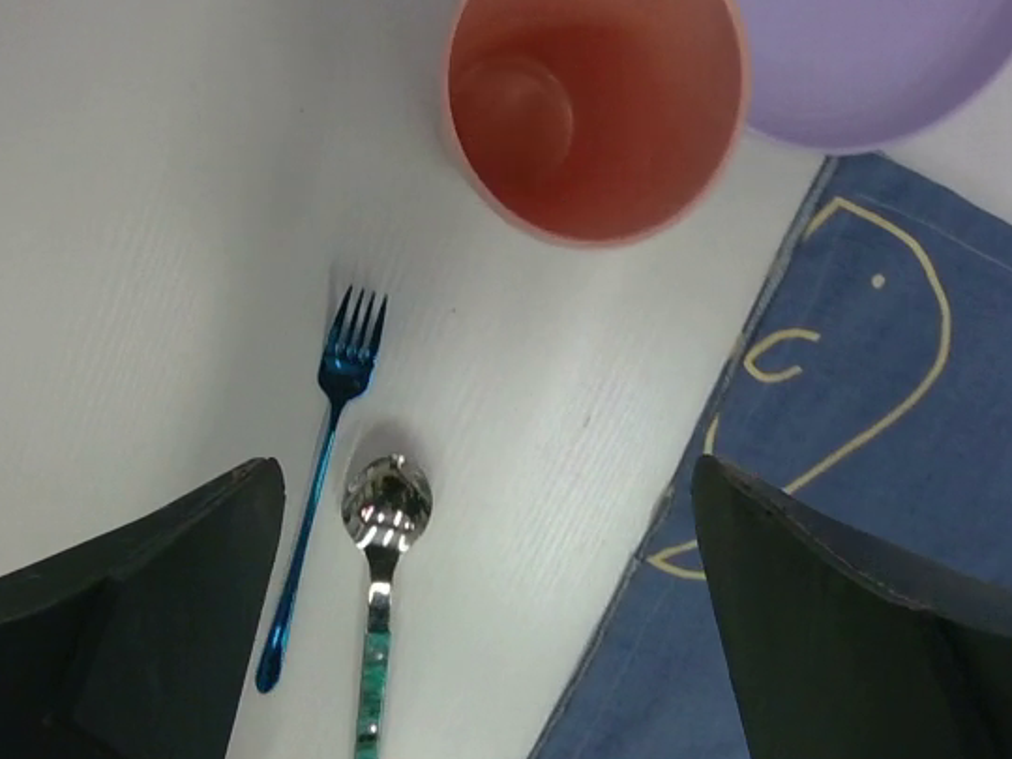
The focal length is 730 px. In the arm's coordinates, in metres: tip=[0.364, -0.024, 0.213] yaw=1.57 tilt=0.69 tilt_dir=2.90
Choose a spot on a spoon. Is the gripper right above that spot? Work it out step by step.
Spoon: at (388, 495)
Spot straight below the gripper: (408, 343)
Error right in the image ~ -0.012 m
Error up in the image ~ -0.065 m
Image right, in the arm's axes = (cos(yaw), sin(yaw)) = (cos(1.57), sin(1.57)) = (0.001, 1.000)
Image up, in the arm's axes = (-sin(yaw), cos(yaw)) = (-1.000, 0.001)
Move = error right * image right + error up * image up = -0.012 * (0.001, 1.000) + (-0.065) * (-1.000, 0.001) = (0.065, -0.012) m
Target = tip + move = (0.364, -0.024) + (0.065, -0.012) = (0.429, -0.036) m
Distance to move = sqrt(0.065**2 + (-0.012)**2) = 0.066 m
Lined up (within 0.02 m)? 0.066 >= 0.02, so no
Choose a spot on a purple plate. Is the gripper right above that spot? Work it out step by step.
Purple plate: at (879, 30)
Spot straight below the gripper: (408, 343)
Error right in the image ~ 0.215 m
Error up in the image ~ 0.138 m
Image right, in the arm's axes = (cos(yaw), sin(yaw)) = (cos(1.57), sin(1.57)) = (0.001, 1.000)
Image up, in the arm's axes = (-sin(yaw), cos(yaw)) = (-1.000, 0.001)
Move = error right * image right + error up * image up = 0.215 * (0.001, 1.000) + 0.138 * (-1.000, 0.001) = (-0.138, 0.215) m
Target = tip + move = (0.364, -0.024) + (-0.138, 0.215) = (0.226, 0.191) m
Distance to move = sqrt((-0.138)**2 + 0.215**2) = 0.255 m
Lined up (within 0.02 m)? 0.255 >= 0.02, so no
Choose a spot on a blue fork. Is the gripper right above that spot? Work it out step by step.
Blue fork: at (351, 349)
Spot straight below the gripper: (408, 343)
Error right in the image ~ -0.025 m
Error up in the image ~ -0.002 m
Image right, in the arm's axes = (cos(yaw), sin(yaw)) = (cos(1.57), sin(1.57)) = (0.001, 1.000)
Image up, in the arm's axes = (-sin(yaw), cos(yaw)) = (-1.000, 0.001)
Move = error right * image right + error up * image up = -0.025 * (0.001, 1.000) + (-0.002) * (-1.000, 0.001) = (0.002, -0.025) m
Target = tip + move = (0.364, -0.024) + (0.002, -0.025) = (0.366, -0.049) m
Distance to move = sqrt(0.002**2 + (-0.025)**2) = 0.025 m
Lined up (within 0.02 m)? 0.025 >= 0.02, so no
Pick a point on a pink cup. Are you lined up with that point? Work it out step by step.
Pink cup: at (596, 64)
Spot straight below the gripper: (408, 343)
Error right in the image ~ 0.070 m
Error up in the image ~ 0.111 m
Image right, in the arm's axes = (cos(yaw), sin(yaw)) = (cos(1.57), sin(1.57)) = (0.001, 1.000)
Image up, in the arm's axes = (-sin(yaw), cos(yaw)) = (-1.000, 0.001)
Move = error right * image right + error up * image up = 0.070 * (0.001, 1.000) + 0.111 * (-1.000, 0.001) = (-0.111, 0.070) m
Target = tip + move = (0.364, -0.024) + (-0.111, 0.070) = (0.253, 0.046) m
Distance to move = sqrt((-0.111)**2 + 0.070**2) = 0.131 m
Lined up (within 0.02 m)? 0.131 >= 0.02, so no
